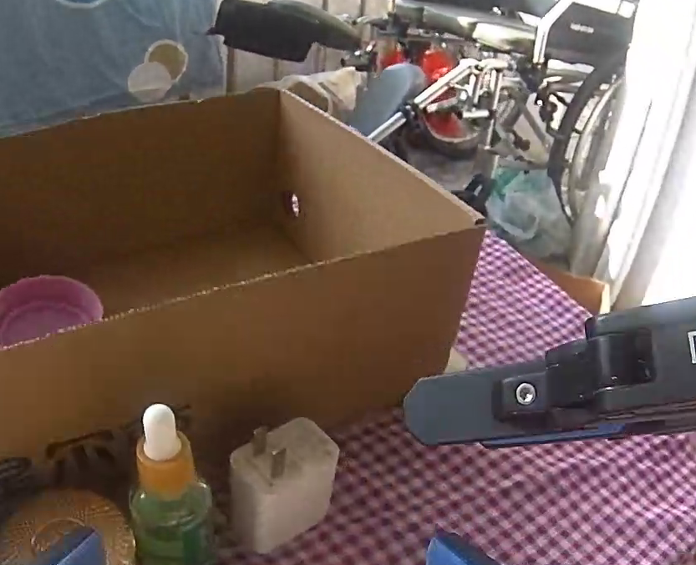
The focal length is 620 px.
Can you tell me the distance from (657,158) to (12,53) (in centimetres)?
142.7

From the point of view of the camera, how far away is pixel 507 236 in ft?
4.62

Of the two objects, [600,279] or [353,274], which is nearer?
[353,274]

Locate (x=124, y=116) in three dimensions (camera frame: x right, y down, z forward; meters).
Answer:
(-0.136, -0.109, 0.371)

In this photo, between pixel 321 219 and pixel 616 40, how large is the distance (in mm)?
1185

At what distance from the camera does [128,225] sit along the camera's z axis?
1.342ft

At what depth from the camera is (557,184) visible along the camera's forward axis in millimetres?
1361

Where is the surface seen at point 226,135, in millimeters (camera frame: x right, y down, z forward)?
(-80, -102, 416)

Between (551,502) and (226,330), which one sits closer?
(226,330)

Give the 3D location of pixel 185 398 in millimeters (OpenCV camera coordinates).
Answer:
(-65, 46, 242)

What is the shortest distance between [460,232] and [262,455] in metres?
0.13

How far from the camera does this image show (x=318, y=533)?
26.0cm

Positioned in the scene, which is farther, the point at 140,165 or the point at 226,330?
the point at 140,165

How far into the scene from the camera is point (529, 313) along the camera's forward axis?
1.400ft

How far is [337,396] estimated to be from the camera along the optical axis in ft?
0.98

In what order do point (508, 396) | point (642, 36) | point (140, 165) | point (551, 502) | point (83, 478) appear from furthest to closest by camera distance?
point (642, 36)
point (140, 165)
point (551, 502)
point (83, 478)
point (508, 396)

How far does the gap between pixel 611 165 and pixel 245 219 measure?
3.329ft

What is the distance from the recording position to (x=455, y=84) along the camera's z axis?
3.844ft

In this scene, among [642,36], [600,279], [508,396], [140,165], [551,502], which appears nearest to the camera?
[508,396]

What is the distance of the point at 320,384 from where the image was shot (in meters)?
0.29

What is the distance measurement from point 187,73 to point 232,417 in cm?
151.8

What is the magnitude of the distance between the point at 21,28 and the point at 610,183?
4.466ft

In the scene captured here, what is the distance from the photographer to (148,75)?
153.5 centimetres
